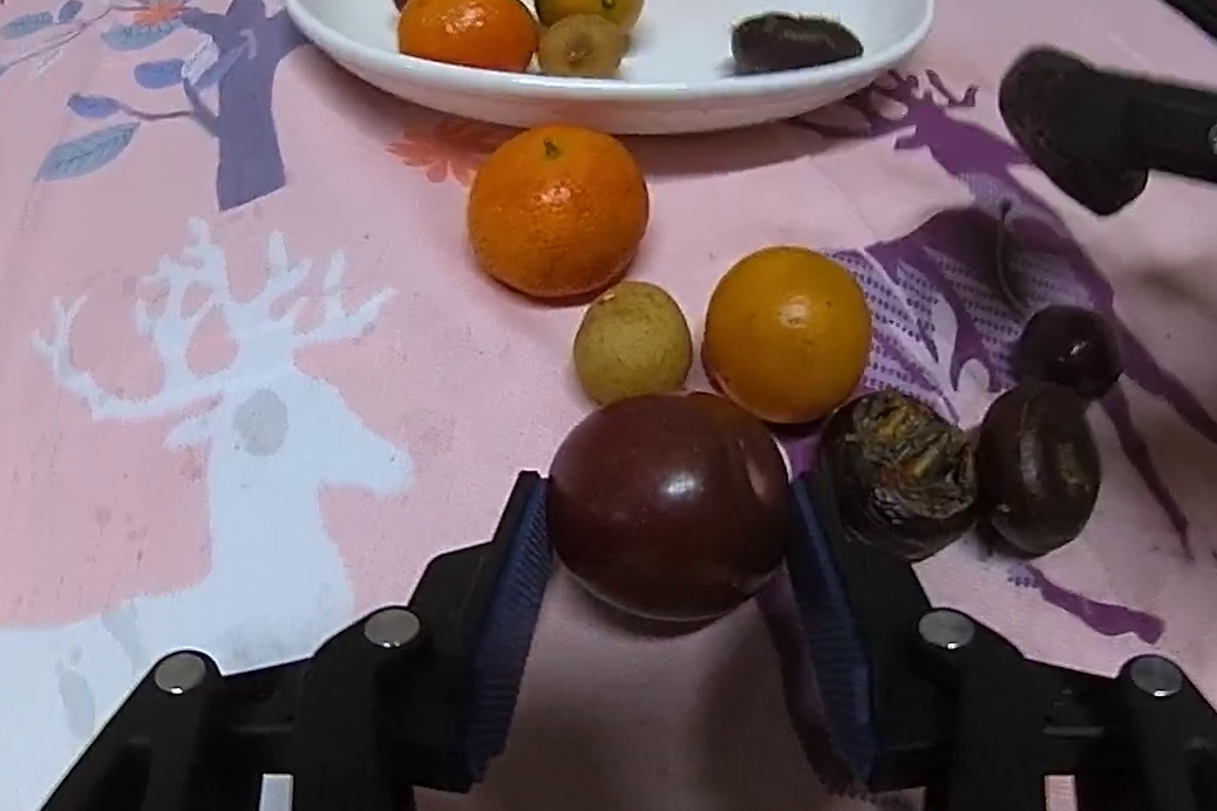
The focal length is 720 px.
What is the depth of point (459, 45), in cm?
19.2
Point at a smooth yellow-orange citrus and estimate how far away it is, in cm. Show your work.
Location: (786, 333)
Edge pixels: (714, 287), (861, 380)
Size in pixels = sqrt((861 - 714)^2 + (380 - 287)^2) = 174 px
Physical size: about 3.6 cm
Depth = focal length * physical size / size in pixels = 720 * 3.6 / 174 = 14.9 cm
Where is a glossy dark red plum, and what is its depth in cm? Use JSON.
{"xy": [668, 503], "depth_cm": 10.3}
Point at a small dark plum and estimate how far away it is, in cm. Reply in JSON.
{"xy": [1067, 351], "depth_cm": 15.8}
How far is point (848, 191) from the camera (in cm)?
21.1
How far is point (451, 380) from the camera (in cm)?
15.6
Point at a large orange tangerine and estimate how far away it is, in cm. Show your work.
Location: (557, 210)
Edge pixels: (469, 191), (644, 235)
Size in pixels = sqrt((644 - 469)^2 + (235 - 191)^2) = 180 px
Physical size: about 4.3 cm
Depth = focal length * physical size / size in pixels = 720 * 4.3 / 180 = 17.2 cm
